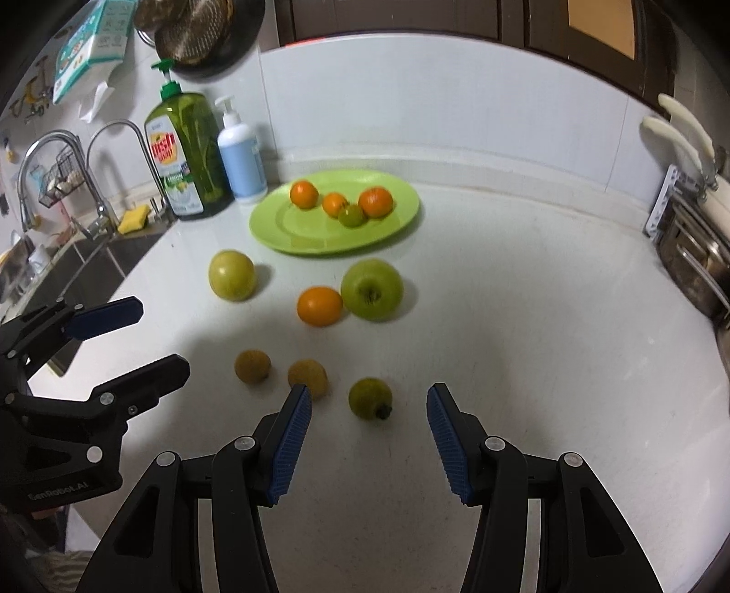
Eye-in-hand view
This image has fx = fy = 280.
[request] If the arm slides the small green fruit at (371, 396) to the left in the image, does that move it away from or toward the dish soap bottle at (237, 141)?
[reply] toward
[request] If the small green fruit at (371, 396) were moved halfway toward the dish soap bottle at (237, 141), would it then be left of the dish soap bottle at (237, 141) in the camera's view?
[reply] no
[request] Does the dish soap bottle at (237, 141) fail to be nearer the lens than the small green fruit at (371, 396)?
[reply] yes
